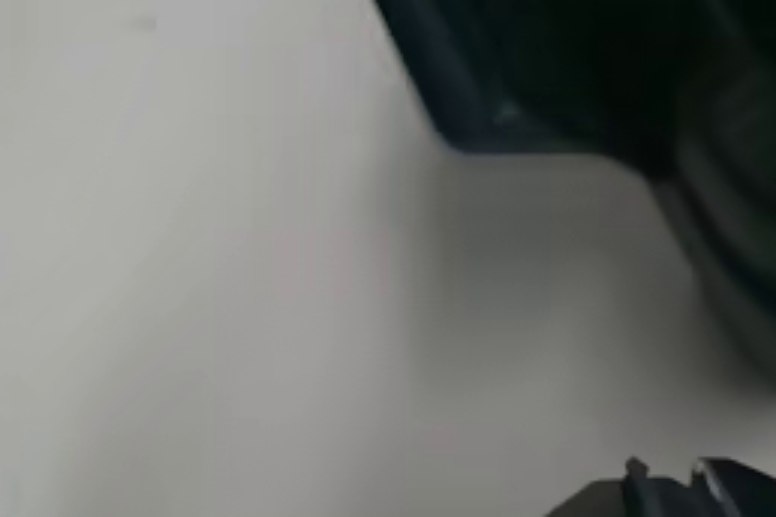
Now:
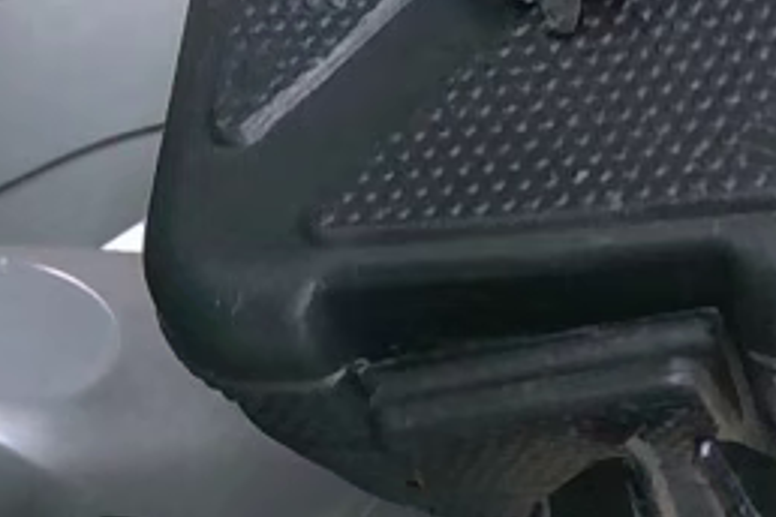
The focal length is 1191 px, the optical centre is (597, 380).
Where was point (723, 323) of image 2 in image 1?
moved
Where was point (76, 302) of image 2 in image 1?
out of view
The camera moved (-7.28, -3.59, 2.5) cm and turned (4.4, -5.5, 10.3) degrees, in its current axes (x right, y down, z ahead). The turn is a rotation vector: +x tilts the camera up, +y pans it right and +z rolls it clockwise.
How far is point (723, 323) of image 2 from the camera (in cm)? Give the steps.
In image 1: it moved, so can't triangulate
Depth by eye ≈ 8.9 cm
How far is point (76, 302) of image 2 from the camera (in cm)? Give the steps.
In image 1: out of view, so can't triangulate
Depth by eye ≈ 35.9 cm
